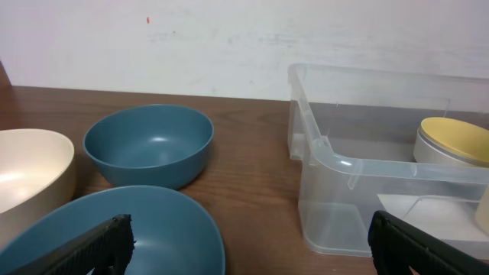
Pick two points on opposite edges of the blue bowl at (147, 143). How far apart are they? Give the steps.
True span: about 15.5 cm
Opposite edges: (83, 143), (208, 148)
Span in the image = sqrt((208 - 83)^2 + (148 - 143)^2) = 125 px
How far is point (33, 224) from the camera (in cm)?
21.0
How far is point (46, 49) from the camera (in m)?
0.553
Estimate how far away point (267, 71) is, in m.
0.569
